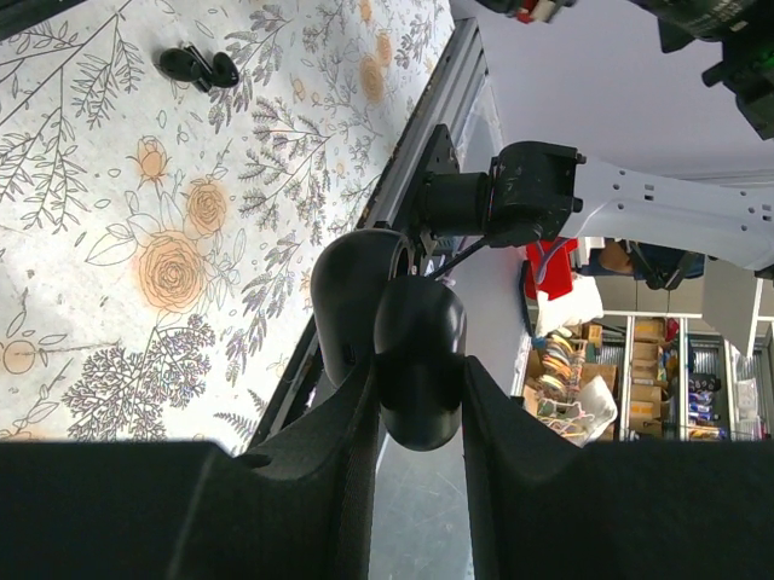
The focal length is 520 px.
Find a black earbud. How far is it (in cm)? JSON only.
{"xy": [182, 65], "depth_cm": 25.1}
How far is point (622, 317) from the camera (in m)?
4.422
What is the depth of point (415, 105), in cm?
53.3
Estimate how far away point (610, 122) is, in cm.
75.6
